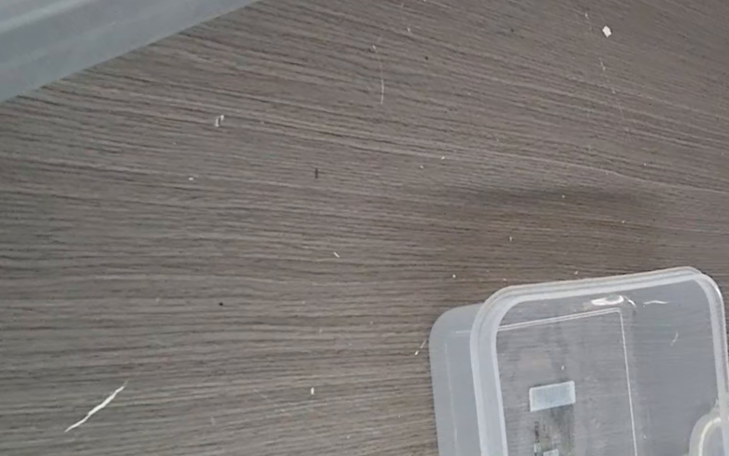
- pixel (115, 197) distance to camera: 30.1 cm
- pixel (213, 417) depth from viewpoint: 30.0 cm
- less depth (pixel (2, 382) vs pixel (420, 210)): Pixel (2, 382)
- lens-to-pixel (96, 166) distance: 30.1 cm
- d(pixel (613, 391), pixel (650, 220)): 12.0 cm
